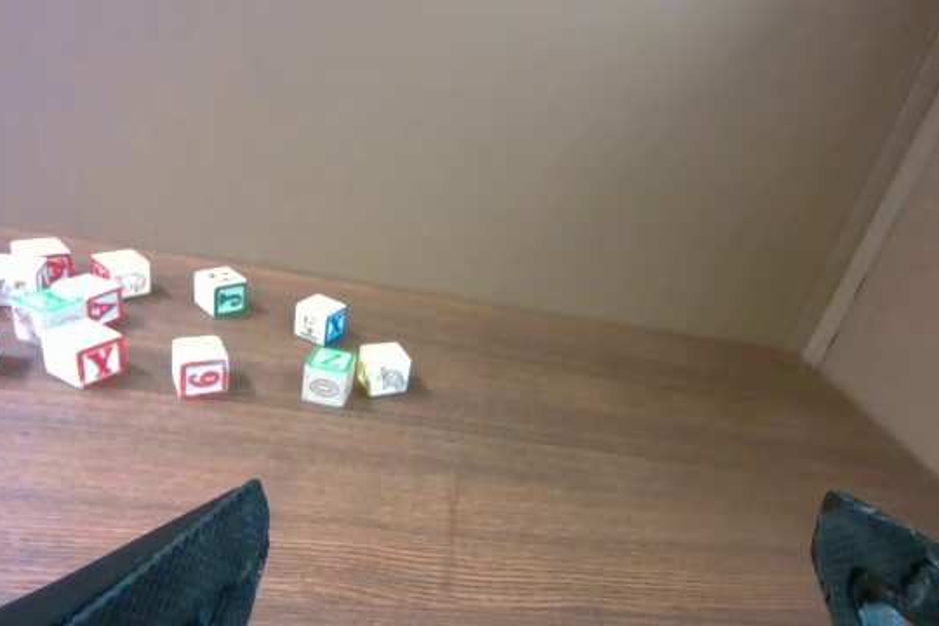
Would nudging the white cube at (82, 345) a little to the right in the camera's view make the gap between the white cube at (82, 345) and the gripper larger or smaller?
Smaller.

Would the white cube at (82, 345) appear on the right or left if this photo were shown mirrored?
Right.

